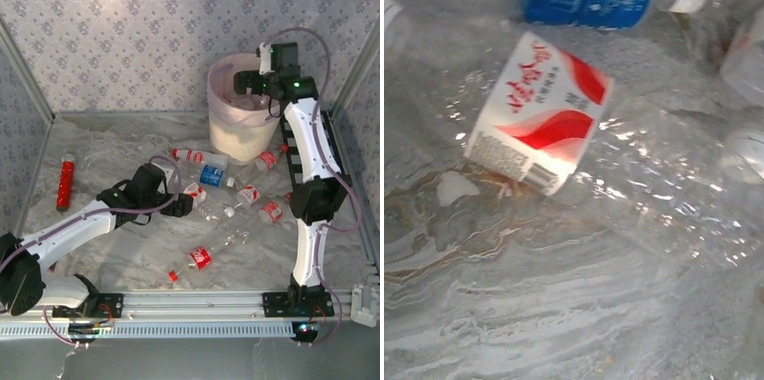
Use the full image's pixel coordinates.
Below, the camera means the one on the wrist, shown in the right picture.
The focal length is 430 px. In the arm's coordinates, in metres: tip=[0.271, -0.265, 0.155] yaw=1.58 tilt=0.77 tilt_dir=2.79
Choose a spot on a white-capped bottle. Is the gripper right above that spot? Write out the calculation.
White-capped bottle: at (540, 114)
Where the gripper would land: (486, 311)
Gap right in the picture ~ 0.010 m
Gap up in the picture ~ 0.085 m
Picture right, in the arm's axes = (cos(yaw), sin(yaw)) = (cos(1.58), sin(1.58)) = (-0.009, 1.000)
Picture up, in the arm's axes = (-sin(yaw), cos(yaw)) = (-1.000, -0.009)
Move = gap right * picture right + gap up * picture up = 0.010 * (-0.009, 1.000) + 0.085 * (-1.000, -0.009) = (-0.085, 0.009) m
Goal = tip + move = (0.271, -0.265) + (-0.085, 0.009) = (0.186, -0.256) m
Length of the move = sqrt((-0.085)**2 + 0.009**2) = 0.085 m
Lined up (within 0.02 m)? 0.085 >= 0.02, so no
